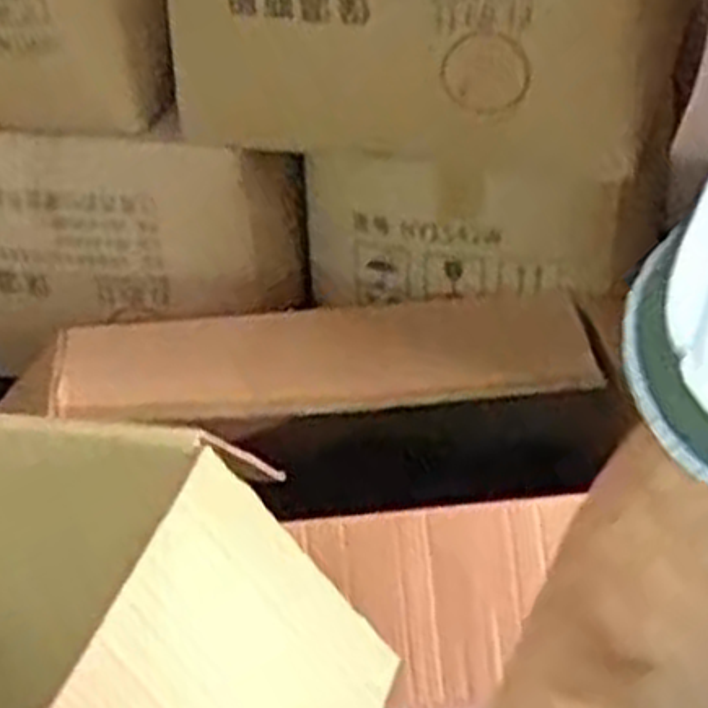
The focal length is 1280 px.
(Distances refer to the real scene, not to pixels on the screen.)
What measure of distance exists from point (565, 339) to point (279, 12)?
0.552 metres

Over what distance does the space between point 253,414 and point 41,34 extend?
1.934 feet

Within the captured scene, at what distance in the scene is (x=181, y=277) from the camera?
1.790m

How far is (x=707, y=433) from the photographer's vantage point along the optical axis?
0.355 meters

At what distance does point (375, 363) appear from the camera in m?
1.675

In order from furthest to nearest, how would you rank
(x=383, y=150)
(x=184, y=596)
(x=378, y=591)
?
(x=383, y=150), (x=378, y=591), (x=184, y=596)

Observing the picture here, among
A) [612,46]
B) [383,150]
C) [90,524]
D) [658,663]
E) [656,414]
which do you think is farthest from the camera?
[383,150]

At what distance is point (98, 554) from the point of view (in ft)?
3.336

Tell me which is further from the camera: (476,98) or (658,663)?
(476,98)

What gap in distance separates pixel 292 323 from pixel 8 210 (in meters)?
0.439

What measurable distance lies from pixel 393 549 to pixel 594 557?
3.296 feet

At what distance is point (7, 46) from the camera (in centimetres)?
165.5

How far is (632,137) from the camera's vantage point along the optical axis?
1580 mm

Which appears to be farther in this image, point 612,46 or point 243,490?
point 612,46

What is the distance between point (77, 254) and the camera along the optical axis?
1818mm

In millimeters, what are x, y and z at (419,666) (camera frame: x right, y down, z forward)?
(67, 324, 1329)

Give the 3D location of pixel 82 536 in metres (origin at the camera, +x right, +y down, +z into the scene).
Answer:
(-0.214, 0.143, 0.999)

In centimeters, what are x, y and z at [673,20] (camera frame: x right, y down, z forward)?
(39.0, -40.8, 158.5)

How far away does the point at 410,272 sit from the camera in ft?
5.727

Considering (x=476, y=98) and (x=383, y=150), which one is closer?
(x=476, y=98)

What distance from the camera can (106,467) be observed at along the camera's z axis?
0.983 metres

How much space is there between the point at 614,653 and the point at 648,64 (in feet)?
4.410

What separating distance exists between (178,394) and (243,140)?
34.6cm
